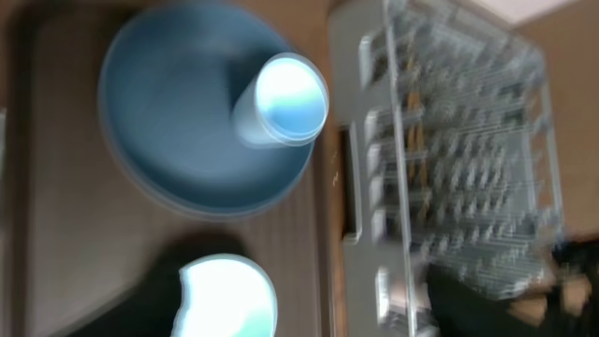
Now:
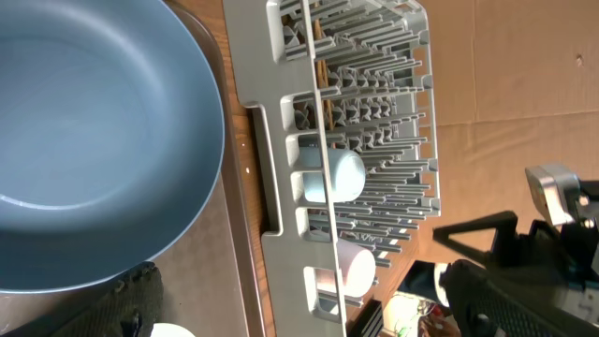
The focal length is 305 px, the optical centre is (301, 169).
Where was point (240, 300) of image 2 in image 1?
[315, 291]
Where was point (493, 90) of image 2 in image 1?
out of view
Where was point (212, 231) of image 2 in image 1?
[299, 222]
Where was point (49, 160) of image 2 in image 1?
[200, 139]
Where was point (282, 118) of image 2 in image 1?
[366, 133]
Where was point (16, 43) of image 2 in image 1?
[198, 68]
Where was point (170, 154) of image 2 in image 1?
[274, 150]
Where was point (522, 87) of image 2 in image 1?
out of view
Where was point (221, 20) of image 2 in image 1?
[326, 60]
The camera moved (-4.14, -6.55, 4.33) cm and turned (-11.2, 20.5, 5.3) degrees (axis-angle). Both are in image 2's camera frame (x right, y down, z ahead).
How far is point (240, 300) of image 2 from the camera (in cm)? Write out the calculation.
In image 1: (315, 291)
Lens distortion: small
Without the rotation = (315, 291) rotated by (11.2, -20.5, -5.3) degrees = (214, 233)
Shift in y = 233 - 300 = -67 px
Pixels from centre = 233 - 169 = 64 px
Depth = (focal length · move down - pixels from centre · move ahead) / shift = (305 · (-6.55) - 64 · 4.33) / (-67) = (-1997.75 - 277.12) / (-67) = -2274.87 / (-67) = 34.0 cm
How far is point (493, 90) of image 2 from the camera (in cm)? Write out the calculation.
In image 1: out of view, so can't triangulate
Depth by eye ≈ 73.8 cm
